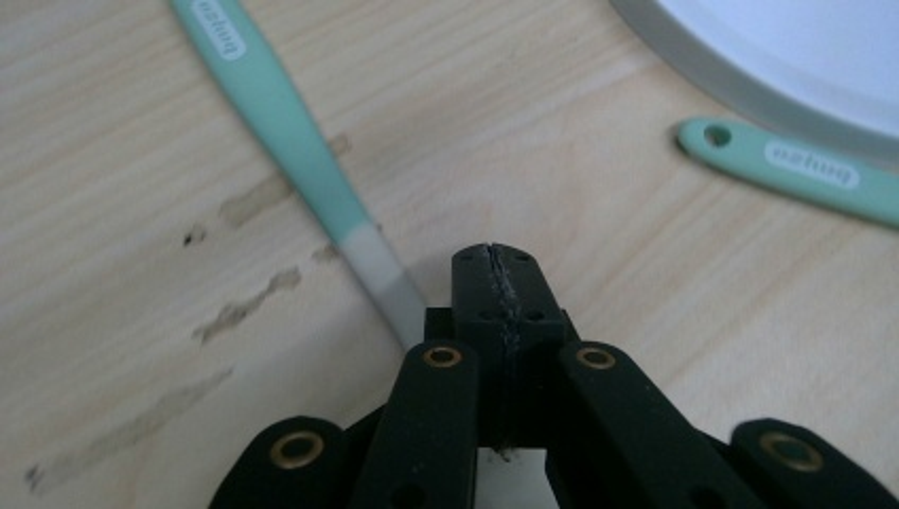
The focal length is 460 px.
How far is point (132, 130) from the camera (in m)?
0.129
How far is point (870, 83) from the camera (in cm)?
12.5
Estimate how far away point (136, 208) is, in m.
0.122
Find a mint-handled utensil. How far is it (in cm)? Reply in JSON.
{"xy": [232, 47], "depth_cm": 13.3}
